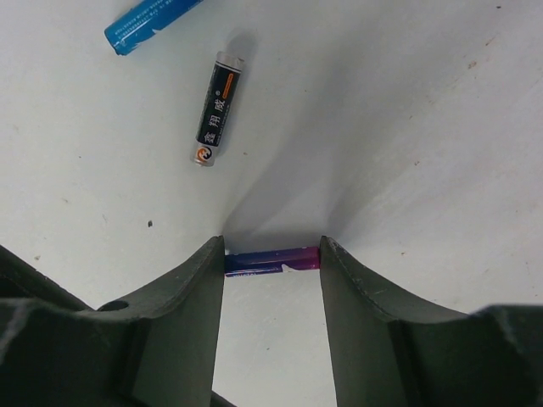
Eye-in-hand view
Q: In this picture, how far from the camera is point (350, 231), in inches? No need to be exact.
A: about 6 inches
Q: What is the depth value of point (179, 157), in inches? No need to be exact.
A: about 5 inches
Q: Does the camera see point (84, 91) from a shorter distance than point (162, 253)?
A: yep
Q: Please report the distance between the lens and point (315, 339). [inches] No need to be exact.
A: about 7 inches
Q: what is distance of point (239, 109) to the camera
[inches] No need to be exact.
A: about 5 inches
